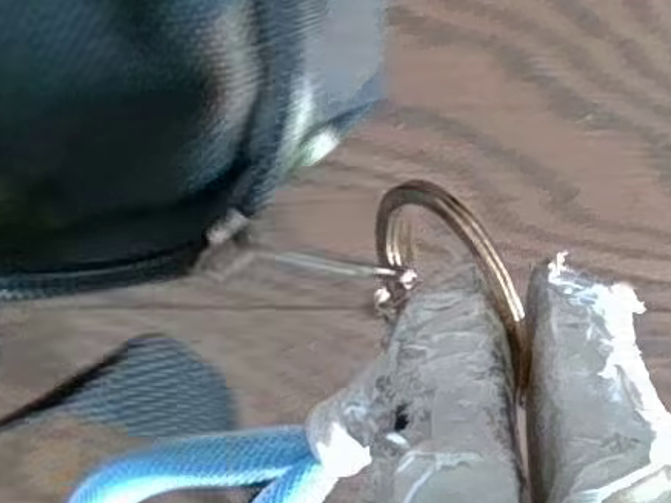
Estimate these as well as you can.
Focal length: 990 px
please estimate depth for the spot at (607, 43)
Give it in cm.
approximately 31.0 centimeters
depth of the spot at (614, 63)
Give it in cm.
approximately 31.1 centimeters
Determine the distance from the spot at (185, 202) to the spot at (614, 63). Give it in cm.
approximately 19.1 centimeters
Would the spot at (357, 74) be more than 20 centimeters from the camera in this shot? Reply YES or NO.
YES
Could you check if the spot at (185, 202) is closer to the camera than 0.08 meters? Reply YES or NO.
NO
